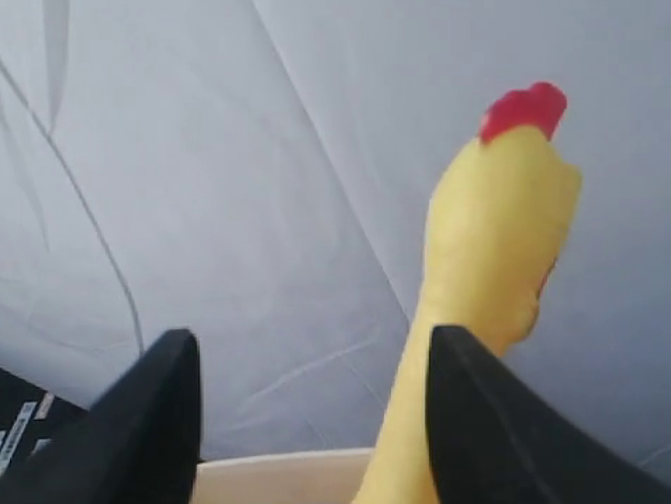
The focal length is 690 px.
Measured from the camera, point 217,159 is 37.8 centimetres away.
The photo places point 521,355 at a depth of 45.2 centimetres.
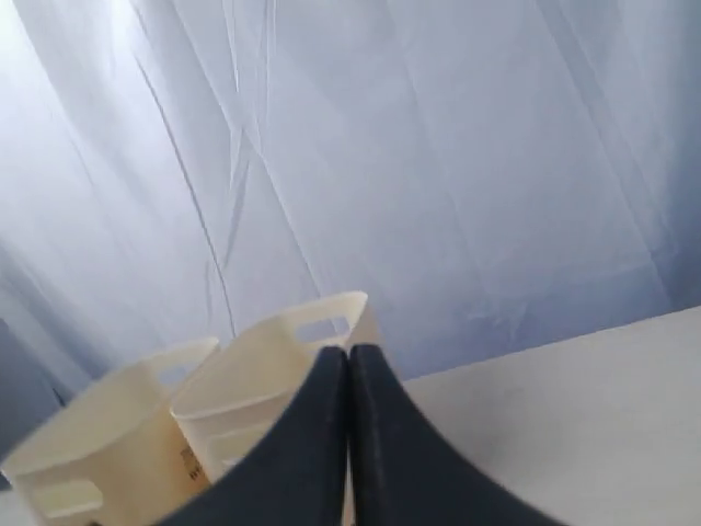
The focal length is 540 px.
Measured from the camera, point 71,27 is 84.0 centimetres away.
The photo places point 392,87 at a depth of 75.3 centimetres.
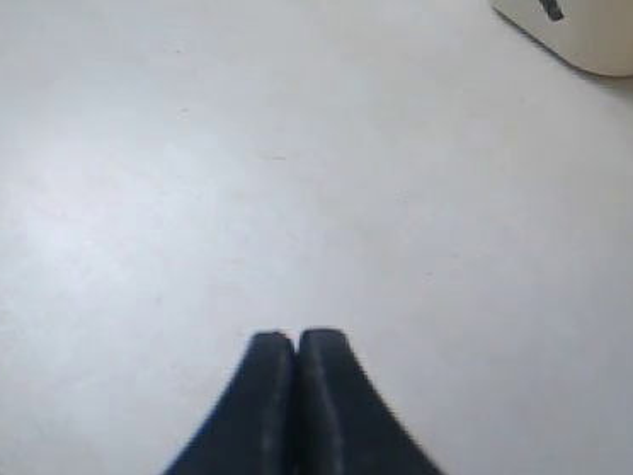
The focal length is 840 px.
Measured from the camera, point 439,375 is 44.4 centimetres away.
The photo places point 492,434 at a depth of 42.3 centimetres.
